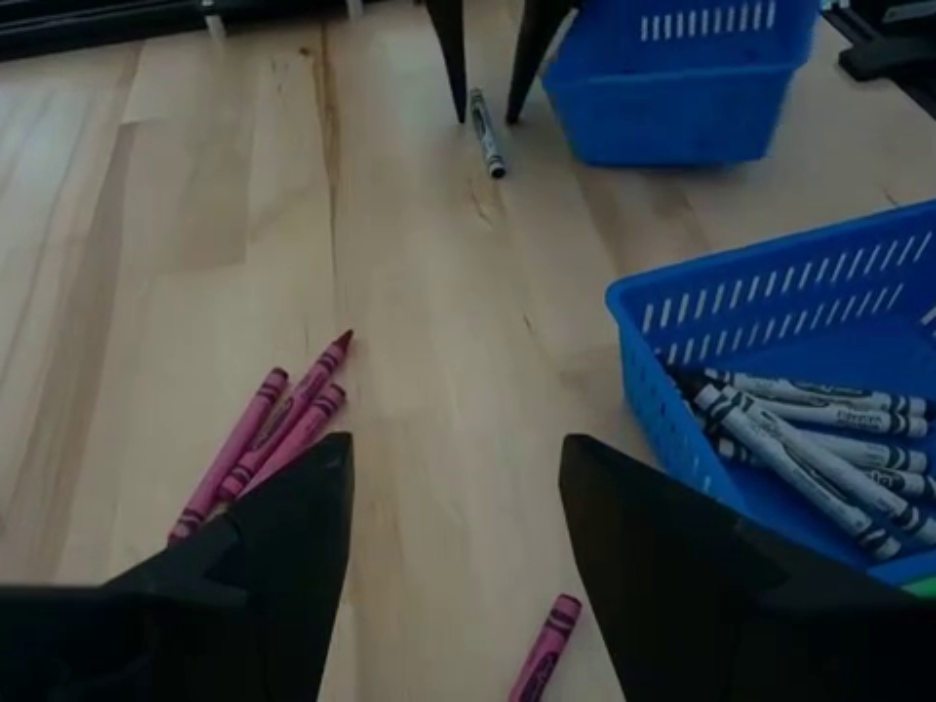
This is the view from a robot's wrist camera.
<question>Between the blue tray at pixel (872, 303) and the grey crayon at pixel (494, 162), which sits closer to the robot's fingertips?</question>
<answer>The blue tray.</answer>
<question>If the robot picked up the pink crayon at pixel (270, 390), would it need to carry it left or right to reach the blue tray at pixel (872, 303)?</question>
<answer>Right.</answer>
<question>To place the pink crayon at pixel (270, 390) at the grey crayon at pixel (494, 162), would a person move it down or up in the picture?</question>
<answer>Up.</answer>
